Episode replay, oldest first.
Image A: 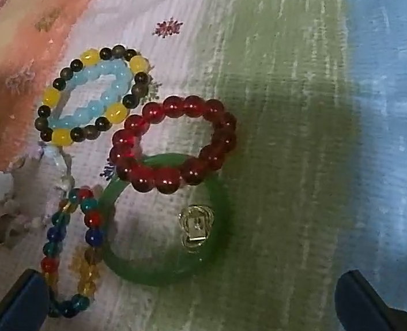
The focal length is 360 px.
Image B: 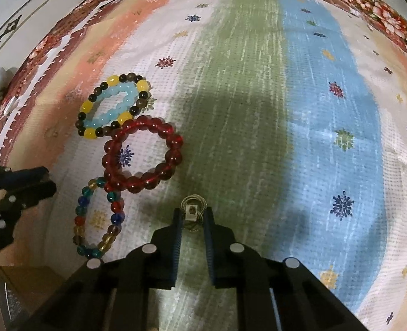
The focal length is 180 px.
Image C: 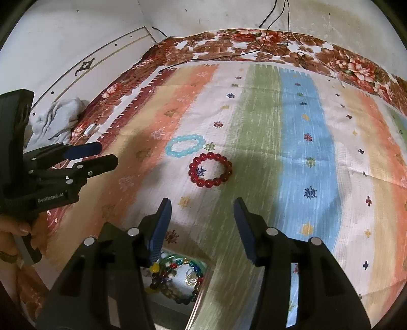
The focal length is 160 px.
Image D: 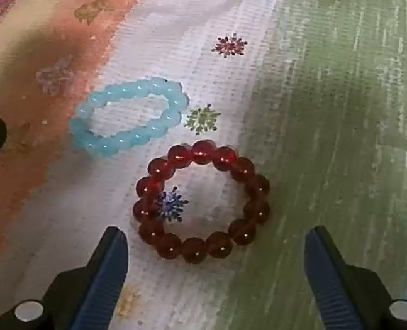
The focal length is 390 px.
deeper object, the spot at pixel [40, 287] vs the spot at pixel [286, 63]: The spot at pixel [286, 63].
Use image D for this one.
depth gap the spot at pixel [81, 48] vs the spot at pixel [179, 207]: 7.8 centimeters.
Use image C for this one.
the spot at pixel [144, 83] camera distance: 55.4 centimeters.
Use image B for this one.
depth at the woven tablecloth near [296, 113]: 13.9 centimeters.
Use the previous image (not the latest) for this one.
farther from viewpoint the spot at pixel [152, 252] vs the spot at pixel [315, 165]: The spot at pixel [315, 165].
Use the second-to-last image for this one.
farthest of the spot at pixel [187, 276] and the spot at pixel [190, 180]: The spot at pixel [190, 180].
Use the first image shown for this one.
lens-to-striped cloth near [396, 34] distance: 20.3 centimeters.
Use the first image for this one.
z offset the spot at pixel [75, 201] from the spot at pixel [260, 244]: 3.3 centimeters.
